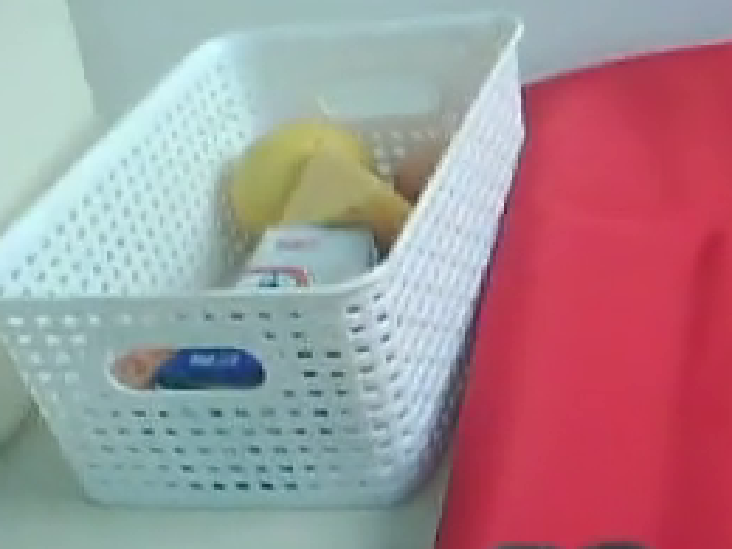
Operator: Tell me the distance between the camera and the spot at (x=705, y=60). I need it in mm.
Robot: 602
Operator: What distance separates the spot at (x=420, y=465) from the camera in mm?
Robot: 459
Operator: From the camera's viewpoint, is the spot at (x=682, y=539) closer in than the spot at (x=99, y=173)? True or false?
Robot: True
